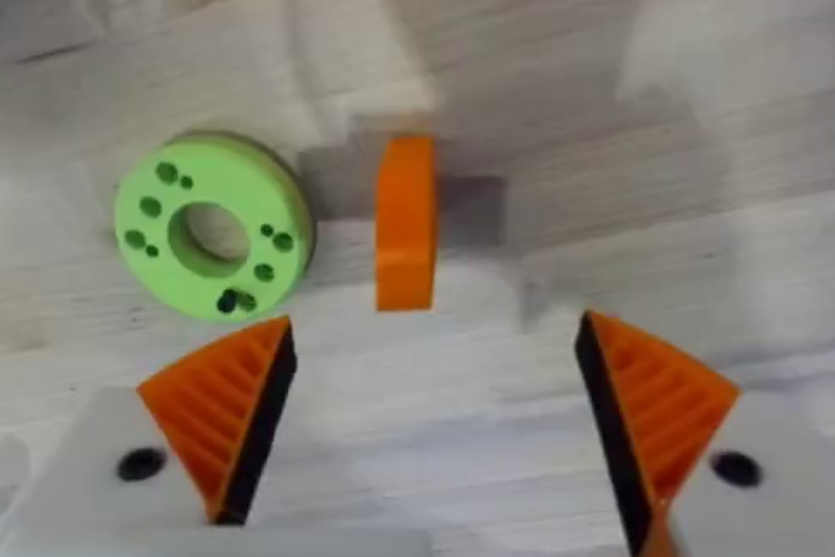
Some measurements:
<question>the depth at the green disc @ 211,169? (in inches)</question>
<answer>Roughly 10.9 in from the viewpoint.</answer>
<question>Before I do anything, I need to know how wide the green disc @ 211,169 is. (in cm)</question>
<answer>Best guess: 8.5 cm.</answer>
